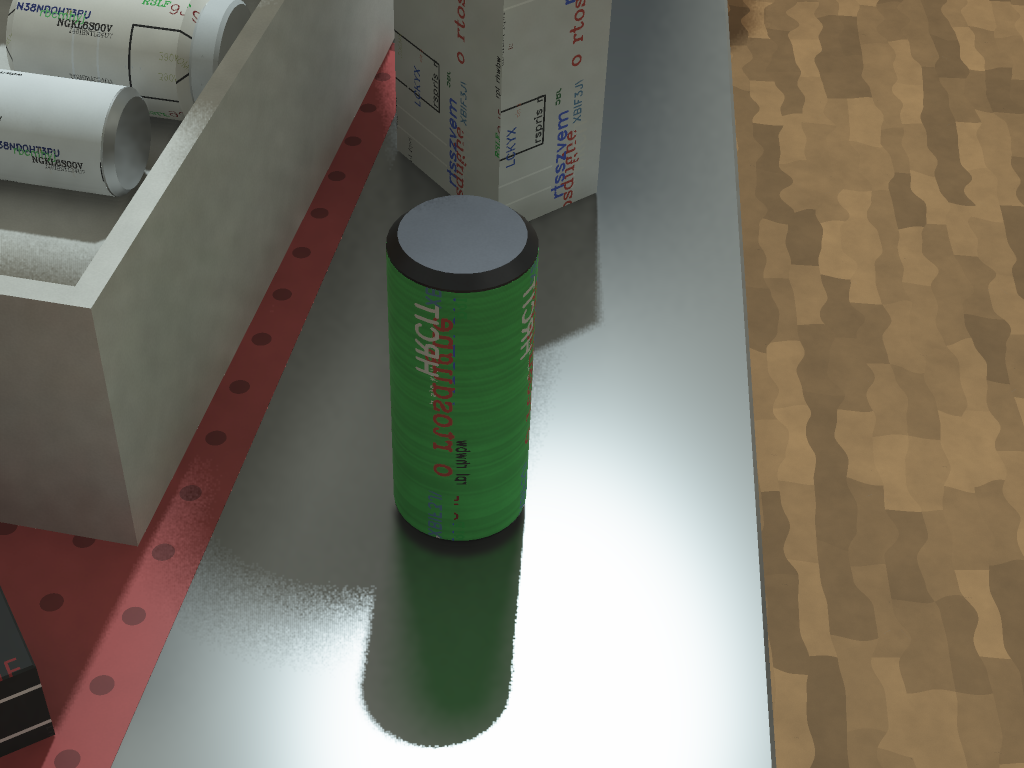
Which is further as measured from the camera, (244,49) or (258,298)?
(258,298)

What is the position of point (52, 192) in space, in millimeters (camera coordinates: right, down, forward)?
(-226, -94, 776)

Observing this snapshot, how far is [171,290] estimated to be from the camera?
0.605 metres

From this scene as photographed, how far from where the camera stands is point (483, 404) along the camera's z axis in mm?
566

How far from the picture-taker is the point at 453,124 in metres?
0.758

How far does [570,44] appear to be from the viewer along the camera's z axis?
721 millimetres

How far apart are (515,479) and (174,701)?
0.150m

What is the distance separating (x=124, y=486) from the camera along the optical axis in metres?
0.590

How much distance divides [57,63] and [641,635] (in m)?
0.425

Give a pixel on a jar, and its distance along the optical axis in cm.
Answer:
(127, 44), 78.0 cm

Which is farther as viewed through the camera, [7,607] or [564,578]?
[564,578]

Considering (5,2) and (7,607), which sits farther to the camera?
(5,2)

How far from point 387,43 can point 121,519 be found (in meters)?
0.380

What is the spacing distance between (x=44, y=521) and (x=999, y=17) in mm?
2267

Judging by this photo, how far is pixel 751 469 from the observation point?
654 mm

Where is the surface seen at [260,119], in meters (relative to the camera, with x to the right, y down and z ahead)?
(-0.108, -0.114, 0.681)

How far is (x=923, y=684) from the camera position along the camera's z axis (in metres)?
1.570

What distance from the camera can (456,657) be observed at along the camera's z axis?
578mm
